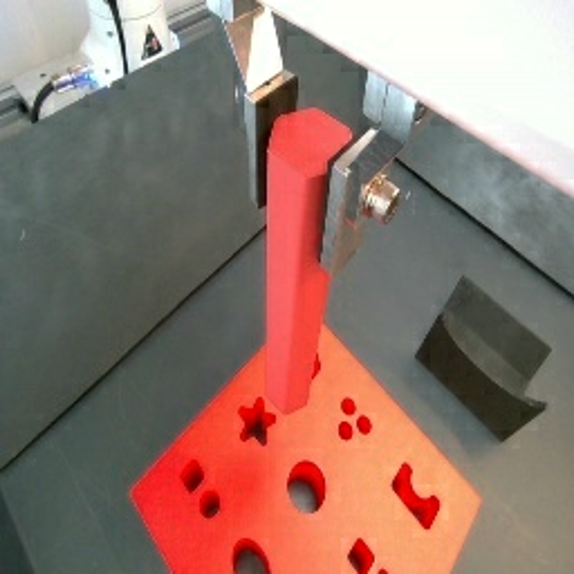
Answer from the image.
From where this photo was taken, how far away is the spot at pixel (x=32, y=552)?
32.3cm.
Does the spot at pixel (x=142, y=97) sit beyond the 20cm mark from the camera? Write 1 for yes and 0 for no.
1
Which lies at the greater depth: the spot at pixel (x=52, y=552) or the spot at pixel (x=554, y=218)?
The spot at pixel (x=554, y=218).
Between the spot at pixel (x=39, y=306) and the spot at pixel (x=142, y=97), what's the distance?
20.7cm.
What is the direct line distance between the spot at pixel (x=306, y=411) and the spot at pixel (x=32, y=552)?
27.2cm.
